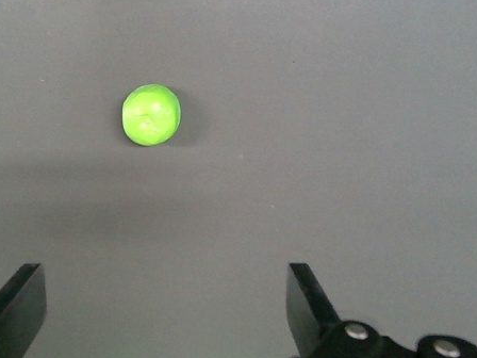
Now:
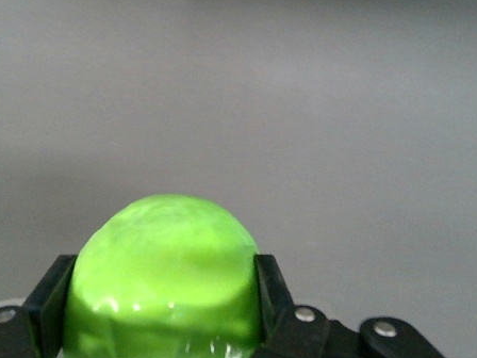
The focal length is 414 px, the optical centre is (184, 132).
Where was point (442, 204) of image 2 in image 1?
[360, 106]
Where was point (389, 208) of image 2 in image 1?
[309, 115]
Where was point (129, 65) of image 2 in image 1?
[43, 2]
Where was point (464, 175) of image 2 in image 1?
[378, 75]
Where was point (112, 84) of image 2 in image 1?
[30, 22]
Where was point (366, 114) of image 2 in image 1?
[276, 25]
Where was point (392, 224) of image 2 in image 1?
[314, 130]
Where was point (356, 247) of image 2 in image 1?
[282, 156]
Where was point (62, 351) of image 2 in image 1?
on the gripper
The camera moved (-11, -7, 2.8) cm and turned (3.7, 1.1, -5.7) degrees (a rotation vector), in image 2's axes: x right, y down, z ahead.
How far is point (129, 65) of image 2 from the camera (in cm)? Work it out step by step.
Same point in image 1: (43, 2)
Lens distortion: small
With the camera's turn undone = (43, 2) rotated by (-3.7, -1.1, 5.7) degrees = (49, 17)
Disparity in x = 49 - 129 = -80 px
Pixels from centre = 49 - 184 = -135 px
Depth = (focal length * move right - pixels from centre * move ahead) / disparity = (414 * (-11) - (-135) * 2.8) / (-80) = (-4554 - (-378)) / (-80) = -4176 / (-80) = 52.2 cm
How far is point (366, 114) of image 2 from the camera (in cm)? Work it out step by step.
Same point in image 1: (276, 25)
Lens distortion: small
With the camera's turn undone = (276, 25) rotated by (-3.7, -1.1, 5.7) degrees = (275, 62)
Disparity in x = 275 - 366 = -91 px
Pixels from centre = 275 - 184 = 91 px
Depth = (focal length * move right - pixels from centre * move ahead) / disparity = (414 * (-11) - 91 * 2.8) / (-91) = (-4554 - 254.8) / (-91) = -4808.8 / (-91) = 52.8 cm
